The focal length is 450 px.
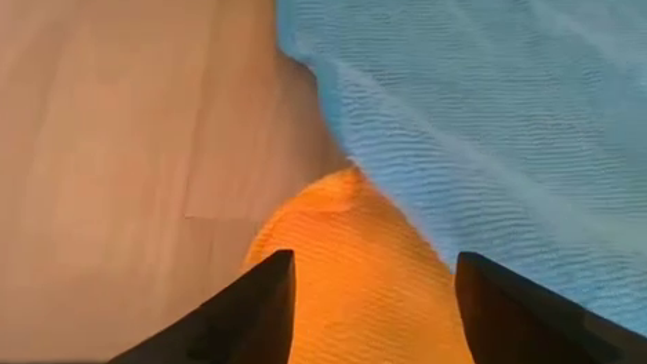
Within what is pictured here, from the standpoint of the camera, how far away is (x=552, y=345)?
0.216 ft

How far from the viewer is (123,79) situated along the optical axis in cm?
15.3

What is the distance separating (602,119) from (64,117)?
0.635 feet

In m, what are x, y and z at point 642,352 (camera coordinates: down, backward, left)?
(0.023, -0.058, -0.044)

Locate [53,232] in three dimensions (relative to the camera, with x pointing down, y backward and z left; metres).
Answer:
(0.015, -0.131, 0.078)

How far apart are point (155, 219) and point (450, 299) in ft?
0.306

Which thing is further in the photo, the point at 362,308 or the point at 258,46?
the point at 258,46

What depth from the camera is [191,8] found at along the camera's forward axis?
16.8cm

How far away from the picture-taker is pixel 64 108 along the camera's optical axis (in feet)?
0.480

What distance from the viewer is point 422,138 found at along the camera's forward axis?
0.135 meters

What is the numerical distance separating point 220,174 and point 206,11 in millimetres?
65

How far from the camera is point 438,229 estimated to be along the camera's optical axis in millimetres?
125

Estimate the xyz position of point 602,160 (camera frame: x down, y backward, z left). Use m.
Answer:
(-0.008, -0.166, -0.105)

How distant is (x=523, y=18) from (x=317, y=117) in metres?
0.103

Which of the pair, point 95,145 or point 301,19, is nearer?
point 95,145

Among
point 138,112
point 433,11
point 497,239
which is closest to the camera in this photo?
point 497,239

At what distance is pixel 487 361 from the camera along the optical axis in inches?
3.43

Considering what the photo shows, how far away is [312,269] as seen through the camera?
0.445ft

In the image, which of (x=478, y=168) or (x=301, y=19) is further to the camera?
(x=301, y=19)

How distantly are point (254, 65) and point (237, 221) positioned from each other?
0.058 meters

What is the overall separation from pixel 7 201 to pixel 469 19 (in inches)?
6.90

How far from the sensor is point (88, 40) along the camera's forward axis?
0.515 feet

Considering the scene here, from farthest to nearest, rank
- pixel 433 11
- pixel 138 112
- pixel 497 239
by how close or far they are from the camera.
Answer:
pixel 433 11 > pixel 138 112 > pixel 497 239
